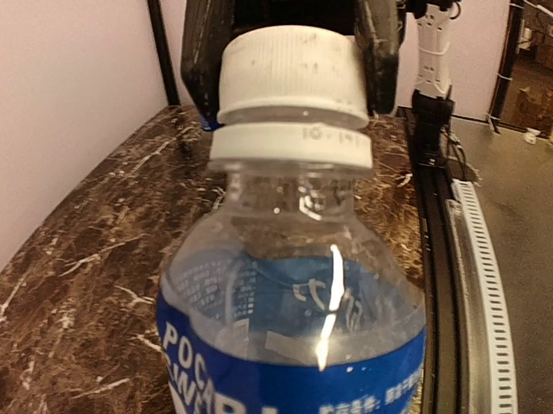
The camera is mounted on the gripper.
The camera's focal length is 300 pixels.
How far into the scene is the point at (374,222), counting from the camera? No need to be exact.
Estimated at 435 millimetres.

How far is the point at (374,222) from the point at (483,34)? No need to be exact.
Approximately 629 millimetres.

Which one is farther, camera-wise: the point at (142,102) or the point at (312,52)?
The point at (142,102) is the farther one.

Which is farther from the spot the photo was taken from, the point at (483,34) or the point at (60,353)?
the point at (483,34)

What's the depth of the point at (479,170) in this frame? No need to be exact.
Roughly 515 millimetres.

